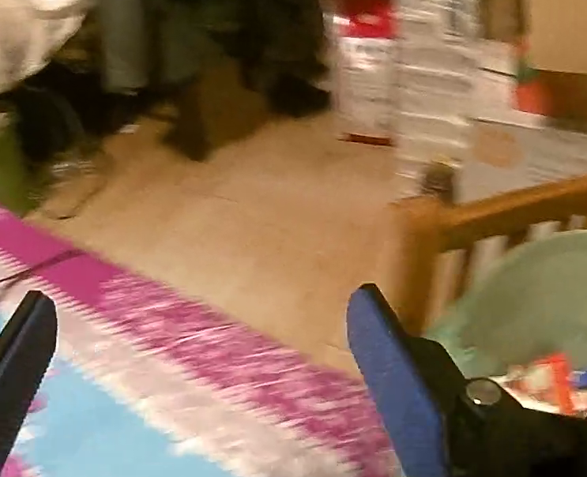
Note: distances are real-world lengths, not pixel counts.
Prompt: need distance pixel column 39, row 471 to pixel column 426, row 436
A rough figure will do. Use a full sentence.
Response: The direct distance between pixel column 39, row 471 and pixel column 426, row 436 works out to 10 inches.

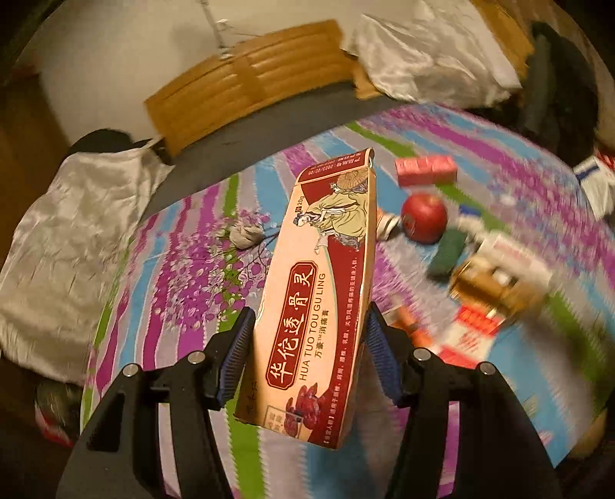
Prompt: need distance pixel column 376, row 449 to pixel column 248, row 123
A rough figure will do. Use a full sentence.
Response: The direct distance between pixel column 376, row 449 and pixel column 248, row 123 works out to 60 inches.

